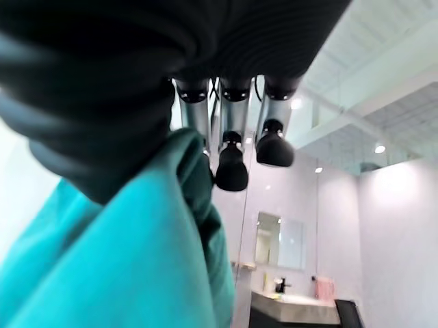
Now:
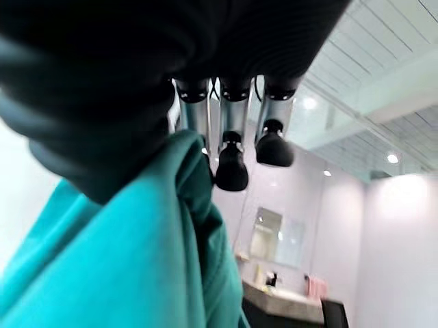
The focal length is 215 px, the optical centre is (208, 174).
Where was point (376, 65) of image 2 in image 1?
[354, 60]
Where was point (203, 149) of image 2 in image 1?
on the gripper
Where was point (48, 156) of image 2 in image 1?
on the gripper
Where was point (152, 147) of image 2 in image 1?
on the gripper
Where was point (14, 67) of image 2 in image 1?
on the gripper
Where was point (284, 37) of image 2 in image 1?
on the gripper
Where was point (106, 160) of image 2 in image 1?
on the gripper
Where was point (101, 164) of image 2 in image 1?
on the gripper
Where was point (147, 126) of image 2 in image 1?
on the gripper
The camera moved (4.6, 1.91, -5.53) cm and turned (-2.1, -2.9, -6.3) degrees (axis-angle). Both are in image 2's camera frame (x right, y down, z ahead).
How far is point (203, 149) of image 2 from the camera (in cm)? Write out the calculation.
Match in image 1: it moves with the camera, so can't triangulate
Depth ≈ 8.8 cm
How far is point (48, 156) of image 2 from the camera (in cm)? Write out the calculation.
Match in image 1: it moves with the camera, so can't triangulate
Depth ≈ 6.4 cm
